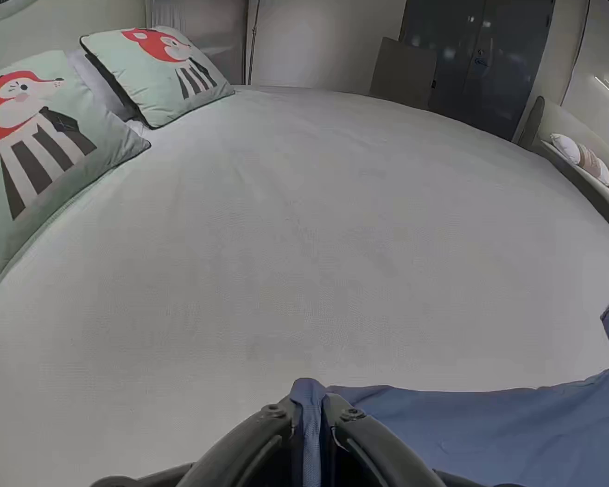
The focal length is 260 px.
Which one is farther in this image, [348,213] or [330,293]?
[348,213]

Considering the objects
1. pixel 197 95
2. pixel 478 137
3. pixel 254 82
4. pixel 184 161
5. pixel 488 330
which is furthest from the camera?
pixel 254 82

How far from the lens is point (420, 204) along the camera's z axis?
0.336 meters

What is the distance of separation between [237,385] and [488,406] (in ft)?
0.589

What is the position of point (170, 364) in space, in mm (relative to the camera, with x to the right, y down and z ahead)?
(-97, 82, 158)

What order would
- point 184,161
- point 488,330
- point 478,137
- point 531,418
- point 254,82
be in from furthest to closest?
point 254,82
point 478,137
point 184,161
point 488,330
point 531,418

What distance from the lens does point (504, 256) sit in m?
0.272

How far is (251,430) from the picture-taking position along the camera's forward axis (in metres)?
0.069

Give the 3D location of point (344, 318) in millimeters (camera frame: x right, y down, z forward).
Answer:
(31, 57, 195)

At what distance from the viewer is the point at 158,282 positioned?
212 mm

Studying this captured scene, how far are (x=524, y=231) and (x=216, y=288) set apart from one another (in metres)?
0.447

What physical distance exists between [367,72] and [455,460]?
8.709 ft

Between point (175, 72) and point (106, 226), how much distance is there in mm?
569

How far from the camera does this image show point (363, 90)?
2.189 meters

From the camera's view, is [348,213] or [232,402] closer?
[232,402]

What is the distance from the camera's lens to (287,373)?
6.30 inches

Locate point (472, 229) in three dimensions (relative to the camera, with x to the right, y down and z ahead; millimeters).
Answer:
(222, -27, 306)

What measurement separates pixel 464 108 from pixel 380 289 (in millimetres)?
2822

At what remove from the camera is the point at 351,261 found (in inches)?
9.57

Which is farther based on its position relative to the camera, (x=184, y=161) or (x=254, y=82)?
(x=254, y=82)

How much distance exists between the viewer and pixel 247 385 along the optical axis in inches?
6.00

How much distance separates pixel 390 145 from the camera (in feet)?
1.667

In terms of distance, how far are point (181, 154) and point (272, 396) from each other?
0.428m
